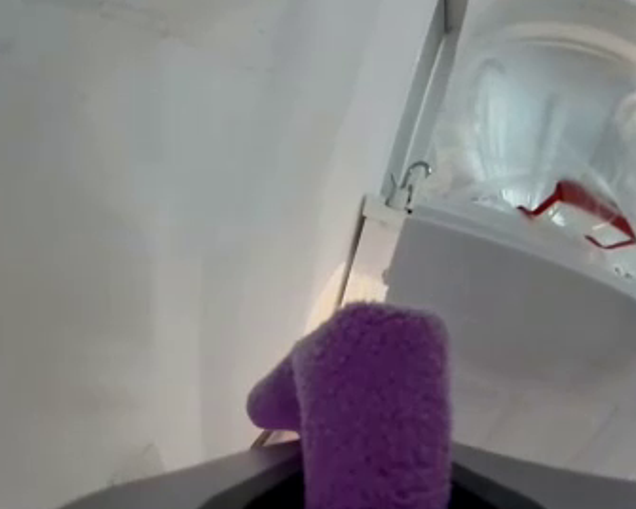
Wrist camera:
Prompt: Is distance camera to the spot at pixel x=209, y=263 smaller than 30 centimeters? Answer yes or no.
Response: no

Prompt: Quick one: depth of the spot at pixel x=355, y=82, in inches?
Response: I'd say 25.1 inches.

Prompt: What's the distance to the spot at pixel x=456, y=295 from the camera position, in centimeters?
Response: 15.2 centimeters.

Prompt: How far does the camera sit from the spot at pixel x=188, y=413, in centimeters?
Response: Estimated at 42.9 centimeters.

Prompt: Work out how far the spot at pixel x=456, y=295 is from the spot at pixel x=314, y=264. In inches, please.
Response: roughly 25.3 inches

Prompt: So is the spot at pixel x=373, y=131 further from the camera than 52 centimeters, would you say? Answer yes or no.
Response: yes

